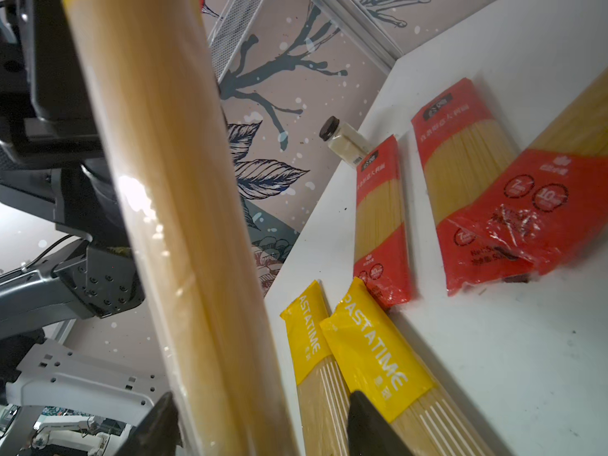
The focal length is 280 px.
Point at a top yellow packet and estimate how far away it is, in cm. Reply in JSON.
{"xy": [382, 368], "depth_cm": 27.9}
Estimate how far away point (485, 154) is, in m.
0.299
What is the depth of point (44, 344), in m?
0.356
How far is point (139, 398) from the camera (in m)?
0.361
